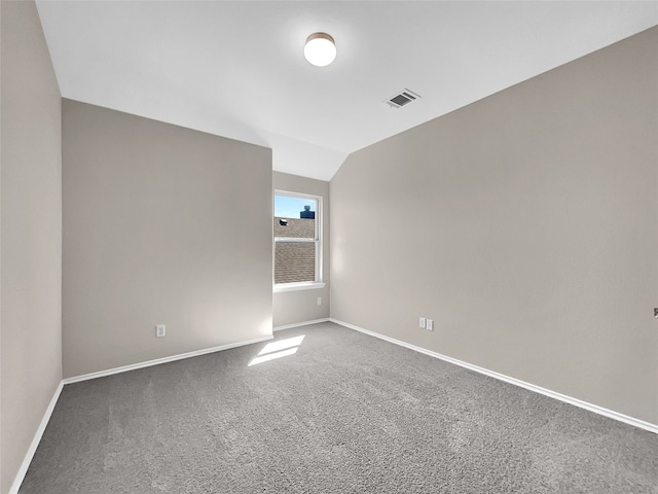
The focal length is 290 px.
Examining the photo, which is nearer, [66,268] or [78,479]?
[78,479]

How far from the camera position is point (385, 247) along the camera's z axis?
12.6 feet

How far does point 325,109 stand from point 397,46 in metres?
1.08

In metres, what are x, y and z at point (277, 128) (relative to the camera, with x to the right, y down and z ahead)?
(-0.62, -1.41, 3.42)

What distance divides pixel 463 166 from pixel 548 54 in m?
1.05

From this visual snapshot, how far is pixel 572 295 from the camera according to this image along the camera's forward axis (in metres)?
2.26

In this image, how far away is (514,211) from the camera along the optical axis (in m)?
2.60

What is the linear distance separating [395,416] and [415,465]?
479 millimetres

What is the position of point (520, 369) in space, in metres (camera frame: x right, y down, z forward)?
(1.69, 1.08, 2.54)

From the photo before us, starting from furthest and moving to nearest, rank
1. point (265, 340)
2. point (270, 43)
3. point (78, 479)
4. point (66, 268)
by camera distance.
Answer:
point (265, 340) → point (66, 268) → point (270, 43) → point (78, 479)

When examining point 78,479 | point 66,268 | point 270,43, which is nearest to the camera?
point 78,479

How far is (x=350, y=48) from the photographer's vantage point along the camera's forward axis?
7.07 feet

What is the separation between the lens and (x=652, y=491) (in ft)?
4.74

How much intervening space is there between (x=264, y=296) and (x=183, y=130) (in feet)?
7.12

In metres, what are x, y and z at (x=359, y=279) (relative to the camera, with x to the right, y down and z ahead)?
(0.44, 0.47, 4.22)

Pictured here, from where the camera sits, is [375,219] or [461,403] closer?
[461,403]

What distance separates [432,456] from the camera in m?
1.68

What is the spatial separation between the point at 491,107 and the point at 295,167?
2553 millimetres

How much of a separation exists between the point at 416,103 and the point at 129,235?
3.16 m

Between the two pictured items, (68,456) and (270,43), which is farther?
(270,43)

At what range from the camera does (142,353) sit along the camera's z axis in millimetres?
2922

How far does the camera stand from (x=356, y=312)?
4.28 metres

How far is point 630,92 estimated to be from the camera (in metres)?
2.00
